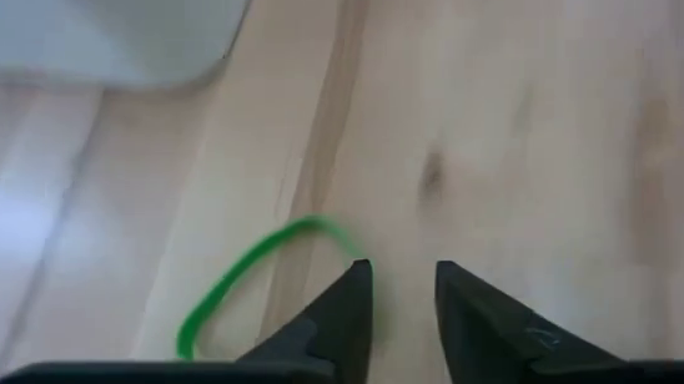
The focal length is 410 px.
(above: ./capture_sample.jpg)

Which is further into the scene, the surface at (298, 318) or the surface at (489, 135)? The surface at (489, 135).
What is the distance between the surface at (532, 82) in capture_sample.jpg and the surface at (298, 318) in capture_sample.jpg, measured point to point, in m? 0.121 m.
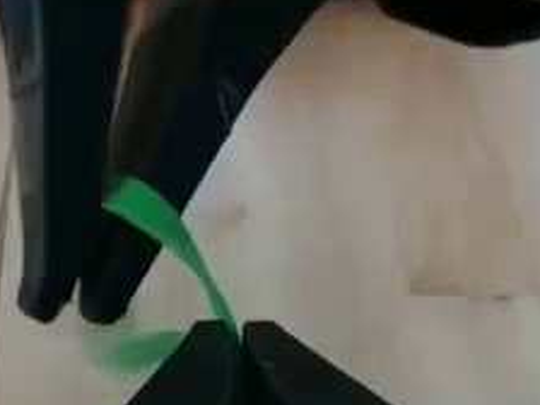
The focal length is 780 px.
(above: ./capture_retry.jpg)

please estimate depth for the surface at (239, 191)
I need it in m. 0.274 m.
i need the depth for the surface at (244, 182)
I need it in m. 0.276 m.
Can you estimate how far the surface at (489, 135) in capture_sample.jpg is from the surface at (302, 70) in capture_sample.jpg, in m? 0.078 m.
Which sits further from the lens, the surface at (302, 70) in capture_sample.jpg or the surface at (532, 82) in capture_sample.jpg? The surface at (302, 70) in capture_sample.jpg.
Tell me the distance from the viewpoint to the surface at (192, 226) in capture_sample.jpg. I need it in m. 0.150 m.
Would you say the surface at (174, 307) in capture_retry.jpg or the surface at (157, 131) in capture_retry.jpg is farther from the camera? The surface at (174, 307) in capture_retry.jpg.
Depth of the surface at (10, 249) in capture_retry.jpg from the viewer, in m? 0.246 m.
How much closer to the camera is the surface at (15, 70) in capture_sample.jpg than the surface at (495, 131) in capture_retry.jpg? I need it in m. 0.125 m.
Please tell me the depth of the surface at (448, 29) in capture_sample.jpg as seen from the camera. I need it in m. 0.158 m.
